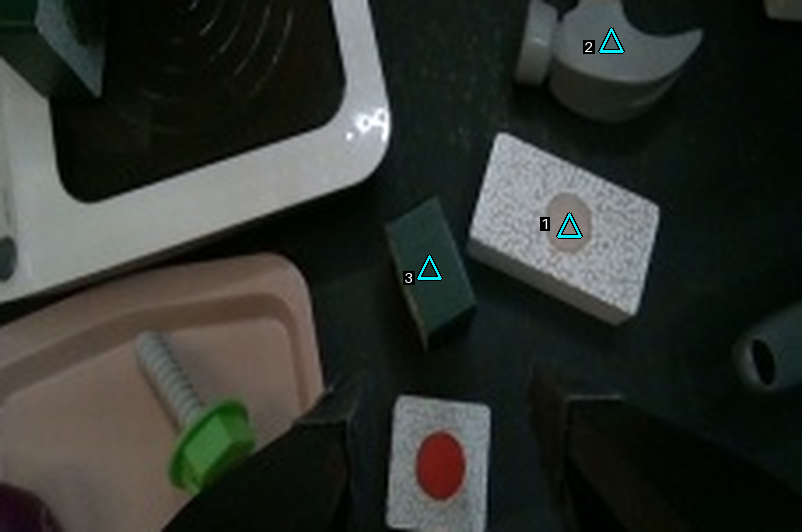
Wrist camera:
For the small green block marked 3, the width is two centimetres.
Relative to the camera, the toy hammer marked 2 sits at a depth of twenty-one centimetres.
